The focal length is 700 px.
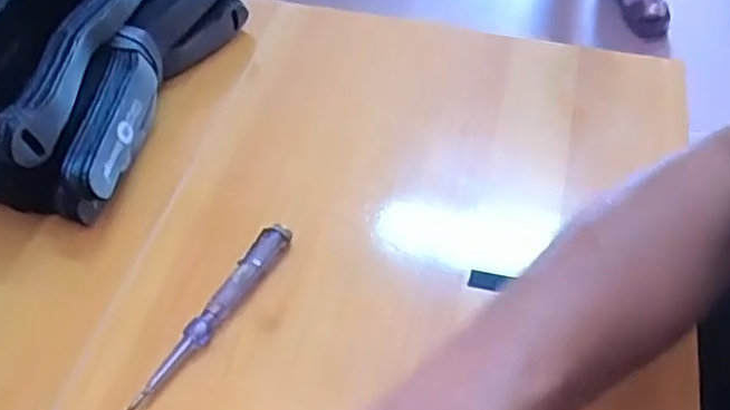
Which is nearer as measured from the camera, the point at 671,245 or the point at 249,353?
the point at 671,245

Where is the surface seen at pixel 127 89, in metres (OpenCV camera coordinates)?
(-0.140, -0.070, 0.429)

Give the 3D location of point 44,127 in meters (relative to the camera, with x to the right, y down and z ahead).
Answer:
(-0.168, -0.042, 0.387)

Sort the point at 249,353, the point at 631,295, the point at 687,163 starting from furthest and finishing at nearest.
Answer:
the point at 249,353
the point at 687,163
the point at 631,295

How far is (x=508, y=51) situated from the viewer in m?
0.488

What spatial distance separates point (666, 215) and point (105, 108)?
1.015ft

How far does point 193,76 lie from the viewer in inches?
19.36

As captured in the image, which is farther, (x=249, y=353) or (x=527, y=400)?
(x=249, y=353)

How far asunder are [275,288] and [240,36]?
0.212 metres

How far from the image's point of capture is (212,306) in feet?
1.208

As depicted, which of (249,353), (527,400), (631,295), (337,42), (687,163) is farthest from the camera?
(337,42)

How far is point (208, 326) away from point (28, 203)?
133 millimetres

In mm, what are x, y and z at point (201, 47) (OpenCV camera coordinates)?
(-110, -109, 485)

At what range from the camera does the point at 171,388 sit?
1.158 feet

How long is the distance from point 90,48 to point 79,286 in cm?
13.6

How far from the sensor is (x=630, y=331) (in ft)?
0.842

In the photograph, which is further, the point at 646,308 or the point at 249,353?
the point at 249,353

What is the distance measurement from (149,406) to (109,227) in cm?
12.0

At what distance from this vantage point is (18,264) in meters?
0.403

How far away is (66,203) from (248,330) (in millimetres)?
124

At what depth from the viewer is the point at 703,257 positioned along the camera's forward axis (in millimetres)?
269

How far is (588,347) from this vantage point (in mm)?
243

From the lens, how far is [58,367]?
399mm
